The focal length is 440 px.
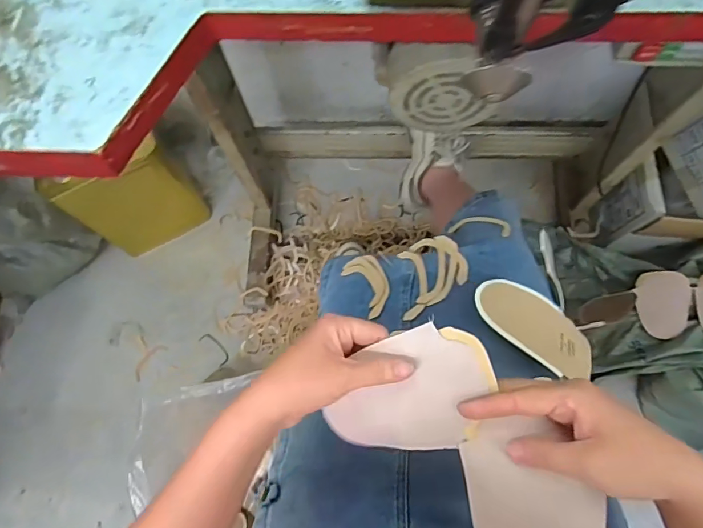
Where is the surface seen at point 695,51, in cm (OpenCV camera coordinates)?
(34.9, -21.5, 45.1)

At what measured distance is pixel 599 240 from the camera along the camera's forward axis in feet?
3.479

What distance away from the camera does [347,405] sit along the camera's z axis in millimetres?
341

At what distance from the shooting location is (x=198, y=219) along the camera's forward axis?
1.161m

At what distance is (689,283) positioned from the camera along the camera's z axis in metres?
0.853

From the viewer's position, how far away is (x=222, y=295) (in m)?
1.094

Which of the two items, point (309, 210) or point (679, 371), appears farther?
point (309, 210)

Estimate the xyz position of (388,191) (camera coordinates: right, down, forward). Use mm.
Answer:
(97, -189, 1155)

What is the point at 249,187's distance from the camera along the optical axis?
996 mm

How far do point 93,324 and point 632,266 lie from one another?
1.219 metres

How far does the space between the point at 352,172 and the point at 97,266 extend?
683 millimetres

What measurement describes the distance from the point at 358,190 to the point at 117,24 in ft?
2.617

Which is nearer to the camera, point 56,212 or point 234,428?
point 234,428

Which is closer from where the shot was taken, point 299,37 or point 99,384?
point 299,37

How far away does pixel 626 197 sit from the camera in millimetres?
941

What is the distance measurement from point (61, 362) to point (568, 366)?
1.097 meters

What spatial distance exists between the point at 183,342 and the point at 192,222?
31.0cm

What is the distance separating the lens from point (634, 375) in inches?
37.53

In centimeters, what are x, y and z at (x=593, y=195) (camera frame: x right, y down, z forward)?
(52.2, -14.7, 95.6)

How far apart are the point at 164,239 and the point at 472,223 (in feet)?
2.839

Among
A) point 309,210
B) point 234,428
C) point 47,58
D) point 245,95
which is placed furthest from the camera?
point 309,210

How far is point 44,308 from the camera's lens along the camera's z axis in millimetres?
1081

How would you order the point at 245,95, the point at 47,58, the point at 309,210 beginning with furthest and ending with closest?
the point at 309,210, the point at 245,95, the point at 47,58
